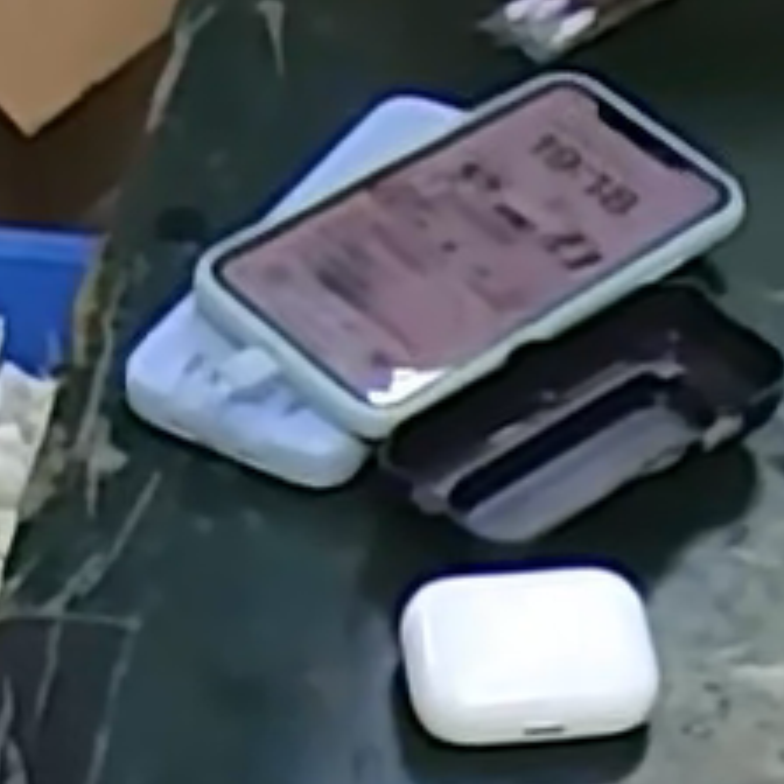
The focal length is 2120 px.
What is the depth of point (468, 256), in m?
0.585
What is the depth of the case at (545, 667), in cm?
50.0
